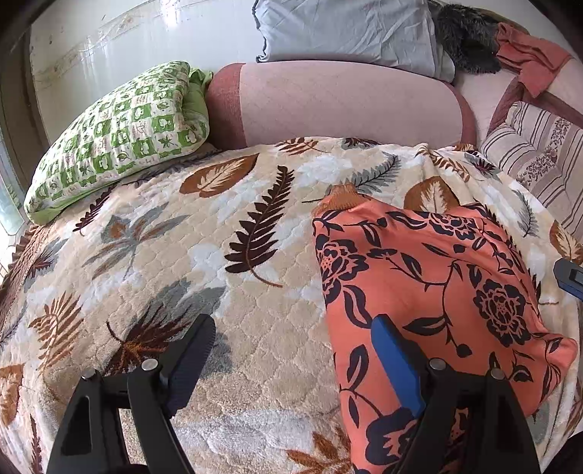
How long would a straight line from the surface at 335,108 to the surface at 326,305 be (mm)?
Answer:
485 millimeters
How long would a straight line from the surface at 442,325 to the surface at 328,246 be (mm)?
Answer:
113 millimeters
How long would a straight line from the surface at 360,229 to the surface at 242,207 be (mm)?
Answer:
175 millimeters
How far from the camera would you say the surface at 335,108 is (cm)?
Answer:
48.7 centimeters
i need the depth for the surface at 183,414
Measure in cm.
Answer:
12.4 centimeters
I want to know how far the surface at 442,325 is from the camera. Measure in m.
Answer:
0.120 meters
